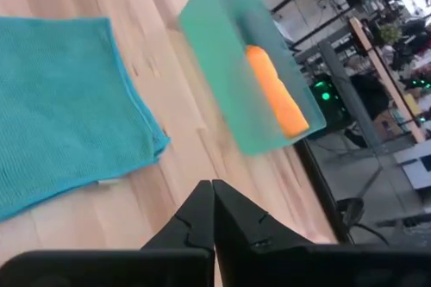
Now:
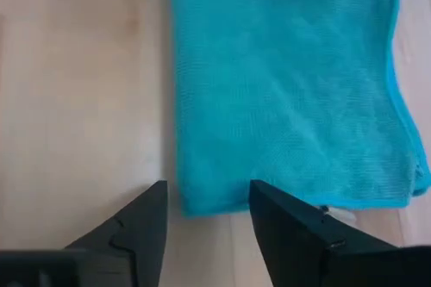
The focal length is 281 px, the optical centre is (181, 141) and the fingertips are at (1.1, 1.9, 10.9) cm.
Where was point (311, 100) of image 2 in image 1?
[68, 117]
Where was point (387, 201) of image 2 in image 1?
[139, 164]
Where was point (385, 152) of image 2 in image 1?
[133, 135]
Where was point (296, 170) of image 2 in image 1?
[66, 168]
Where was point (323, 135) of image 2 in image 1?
[85, 139]
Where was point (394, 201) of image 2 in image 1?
[143, 162]
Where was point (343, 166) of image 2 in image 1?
[104, 153]
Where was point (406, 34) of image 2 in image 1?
[152, 56]
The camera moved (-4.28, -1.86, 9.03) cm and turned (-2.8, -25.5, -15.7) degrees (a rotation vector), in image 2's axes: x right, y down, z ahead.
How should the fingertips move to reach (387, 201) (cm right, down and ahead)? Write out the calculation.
Same point in image 1: (139, 164)
Lens distortion: small
With the camera's turn undone = (139, 164) rotated by (2.8, 25.5, 15.7) degrees = (262, 156)
Shift in x = 262 − 387 = -125 px
Pixels from centre = 262 − 181 = 81 px
Depth = (focal length × move right − pixels from centre × move ahead) / shift = (281 × (-4.28) − 81 × 9.03) / (-125) = (-1202.68 − 731.43) / (-125) = -1934.11 / (-125) = 15.5 cm
Right of the camera = (x − centre x) × depth / focal length = (387 − 181) × 15.5 / 281 = 11.4 cm
Down from the camera = (y − centre y) × depth / focal length = (201 − 141) × 15.5 / 281 = 3.3 cm
Offset = (right, down, depth) − fingertips = (11.4, 3.3, 15.5) − (1.1, 1.9, 10.9) = (10.3, 1.4, 4.6) cm
Between the fingers? no
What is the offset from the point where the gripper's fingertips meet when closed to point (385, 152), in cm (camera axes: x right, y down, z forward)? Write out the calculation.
Same point in image 1: (133, 135)
Lens distortion: small
With the camera's turn undone = (133, 135) rotated by (2.8, 25.5, 15.7) degrees = (265, 125)
Shift in x = 265 − 385 = -120 px
Pixels from centre = 265 − 181 = 84 px
Depth = (focal length × move right − pixels from centre × move ahead) / shift = (281 × (-4.28) − 84 × 9.03) / (-120) = (-1202.68 − 758.52) / (-120) = -1961.2 / (-120) = 16.3 cm
Right of the camera ≈ 12.0 cm
Down from the camera ≈ 0.7 cm
Offset = (right, down, depth) − fingertips = (12.0, 0.7, 16.3) − (1.1, 1.9, 10.9) = (10.9, -1.2, 5.4) cm
Between the fingers? no
